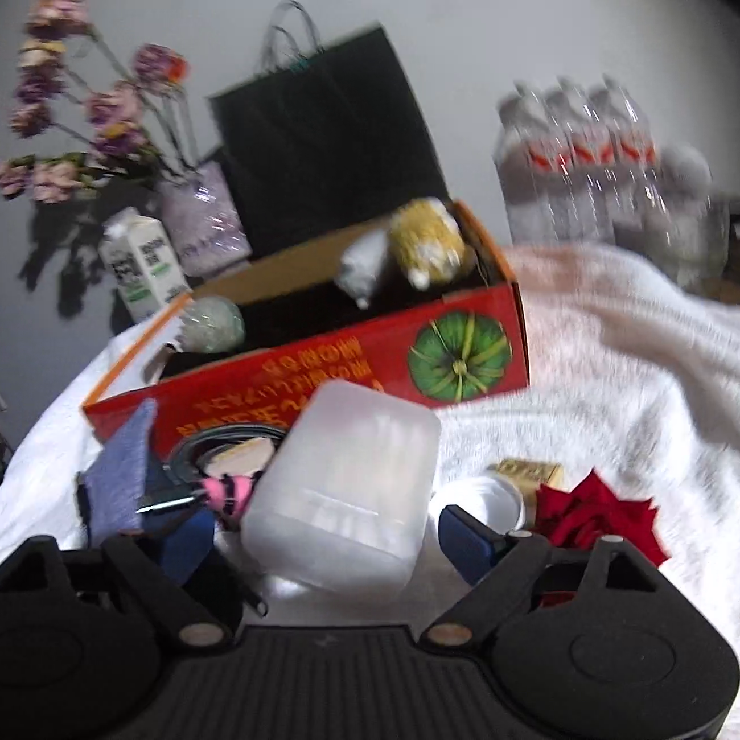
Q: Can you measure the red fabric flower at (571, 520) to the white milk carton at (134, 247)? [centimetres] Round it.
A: 59 cm
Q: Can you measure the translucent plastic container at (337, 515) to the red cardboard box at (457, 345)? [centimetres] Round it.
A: 12 cm
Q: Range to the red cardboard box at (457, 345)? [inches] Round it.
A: 9 in
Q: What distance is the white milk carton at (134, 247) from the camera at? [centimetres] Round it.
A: 52 cm
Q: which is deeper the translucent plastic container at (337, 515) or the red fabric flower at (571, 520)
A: the translucent plastic container
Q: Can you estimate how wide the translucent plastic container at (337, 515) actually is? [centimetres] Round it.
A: 6 cm
